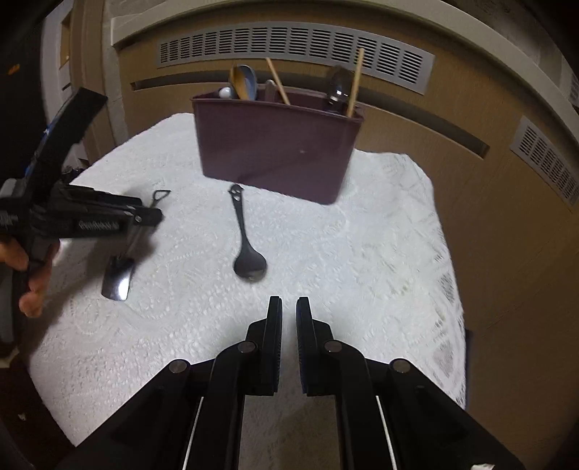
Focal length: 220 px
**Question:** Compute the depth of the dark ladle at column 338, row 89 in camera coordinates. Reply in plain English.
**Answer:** 20.3 cm.

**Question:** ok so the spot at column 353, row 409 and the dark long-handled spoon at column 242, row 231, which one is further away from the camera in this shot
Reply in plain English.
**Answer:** The dark long-handled spoon at column 242, row 231 is further away.

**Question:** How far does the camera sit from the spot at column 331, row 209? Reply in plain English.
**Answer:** I'd estimate 24.2 cm.

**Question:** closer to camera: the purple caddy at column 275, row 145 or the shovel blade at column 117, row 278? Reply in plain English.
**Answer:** The shovel blade is nearer.

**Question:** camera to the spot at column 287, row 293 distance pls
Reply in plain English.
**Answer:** It's about 17.0 cm away.

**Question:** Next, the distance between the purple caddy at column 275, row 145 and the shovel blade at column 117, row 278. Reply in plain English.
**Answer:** Roughly 19.9 cm in a straight line.

